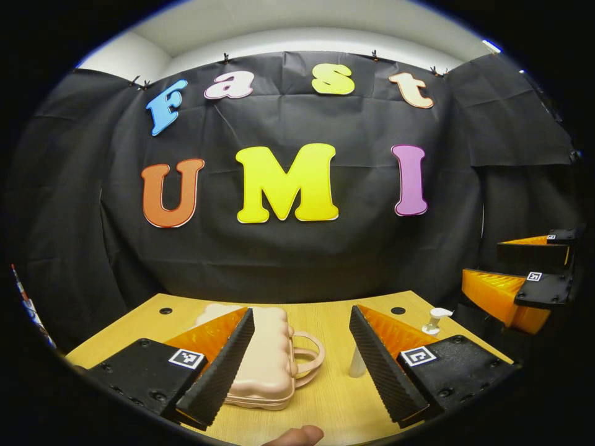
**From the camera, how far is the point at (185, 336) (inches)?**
3.1

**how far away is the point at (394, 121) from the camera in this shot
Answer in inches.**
23.6

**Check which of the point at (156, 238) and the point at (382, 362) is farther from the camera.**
point at (156, 238)

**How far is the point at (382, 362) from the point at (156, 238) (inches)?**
30.8

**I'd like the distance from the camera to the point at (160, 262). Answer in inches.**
23.8

